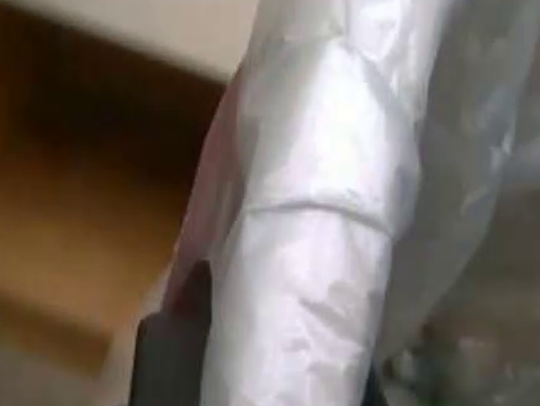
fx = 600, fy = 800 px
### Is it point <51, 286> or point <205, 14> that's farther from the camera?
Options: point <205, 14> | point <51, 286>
point <51, 286>

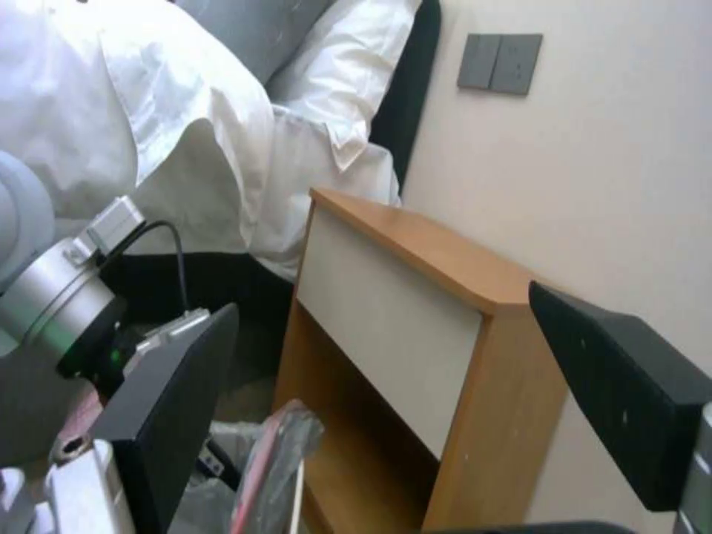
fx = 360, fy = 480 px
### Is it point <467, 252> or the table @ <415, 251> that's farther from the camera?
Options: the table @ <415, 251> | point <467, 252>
point <467, 252>

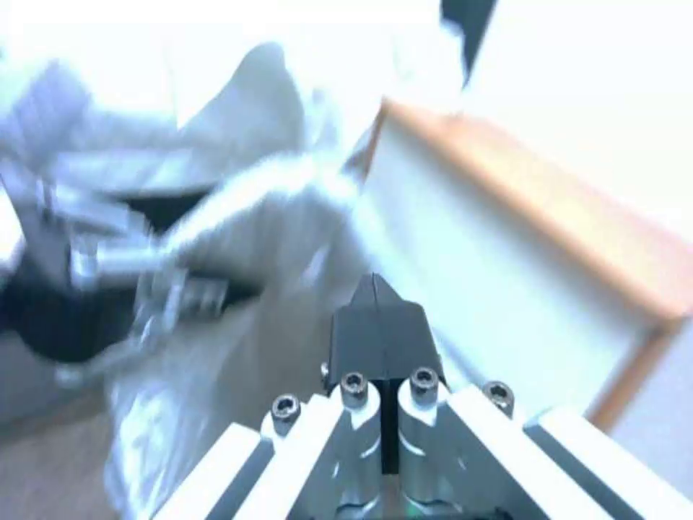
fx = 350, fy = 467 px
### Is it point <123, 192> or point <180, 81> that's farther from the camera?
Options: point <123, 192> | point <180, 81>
point <123, 192>

